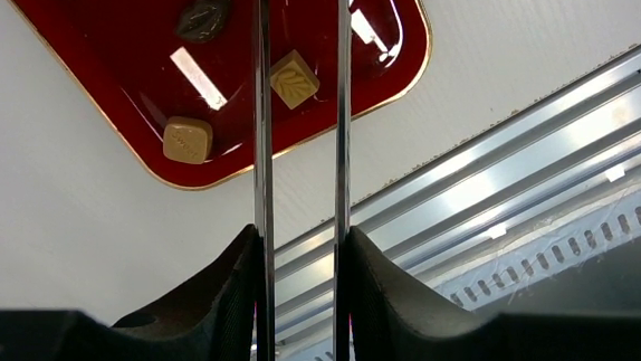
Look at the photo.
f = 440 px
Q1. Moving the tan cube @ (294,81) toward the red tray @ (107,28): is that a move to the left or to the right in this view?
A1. Left

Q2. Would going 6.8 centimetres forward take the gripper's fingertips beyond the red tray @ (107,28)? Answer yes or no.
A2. No

